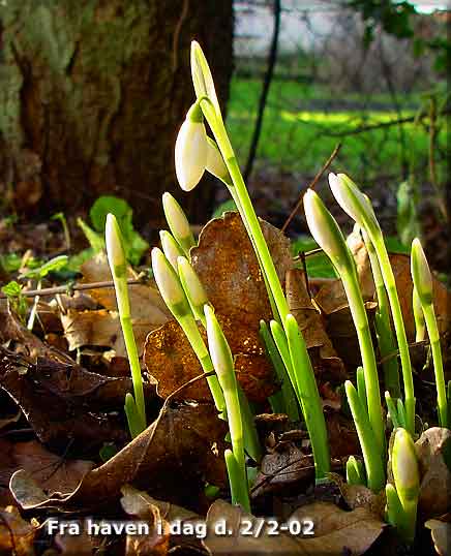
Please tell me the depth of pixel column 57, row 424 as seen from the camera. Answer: ~45.0 cm
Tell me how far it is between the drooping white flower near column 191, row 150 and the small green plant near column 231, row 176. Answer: ~2.0 cm
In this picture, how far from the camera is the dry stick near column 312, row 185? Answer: ~45.5 cm
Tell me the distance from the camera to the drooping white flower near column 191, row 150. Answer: ~39.3 cm
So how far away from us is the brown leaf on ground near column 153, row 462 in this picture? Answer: ~41.0 cm
